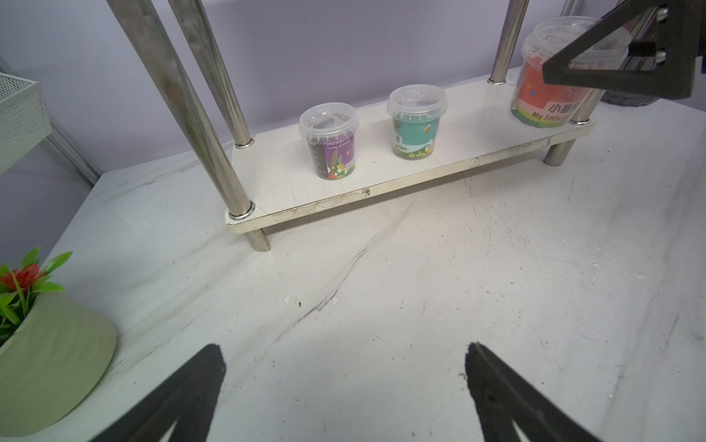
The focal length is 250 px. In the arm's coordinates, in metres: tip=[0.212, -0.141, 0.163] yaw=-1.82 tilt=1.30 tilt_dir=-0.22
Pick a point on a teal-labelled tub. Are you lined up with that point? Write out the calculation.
Teal-labelled tub: pixel (416, 127)
Spot straight below the gripper: (366, 433)
Offset right in the picture ≈ 0.078 m
Offset up in the picture ≈ 0.241 m
Picture right, in the arm's axes = (cos(yaw), sin(yaw)) = (cos(-1.82), sin(-1.82)) = (-0.247, -0.969)
Picture up, in the arm's axes = (-sin(yaw), cos(yaw)) = (0.969, -0.247)
Move = offset right × picture right + offset up × picture up = 0.078 × (-0.247, -0.969) + 0.241 × (0.969, -0.247) = (0.214, -0.135) m
New position = tip + move = (0.212, -0.141) + (0.214, -0.135) = (0.426, -0.276) m
Length of the move = √(0.214² + (-0.135)²) = 0.253 m
Lined up (within 0.02 m)? 0.253 ≥ 0.02, so no
